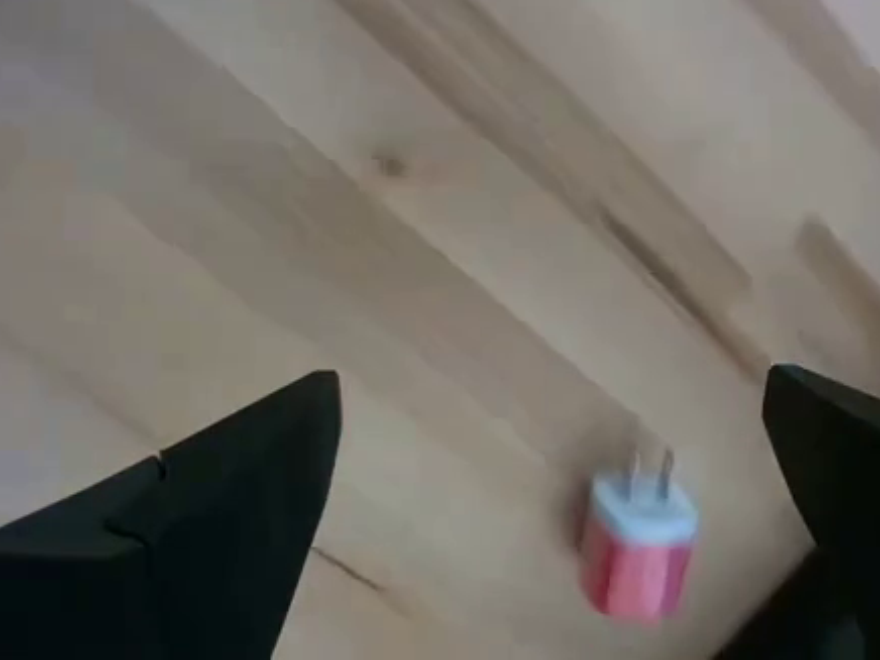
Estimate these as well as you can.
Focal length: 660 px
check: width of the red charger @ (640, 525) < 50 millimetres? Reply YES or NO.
YES.
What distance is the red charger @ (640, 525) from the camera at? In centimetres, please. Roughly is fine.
19
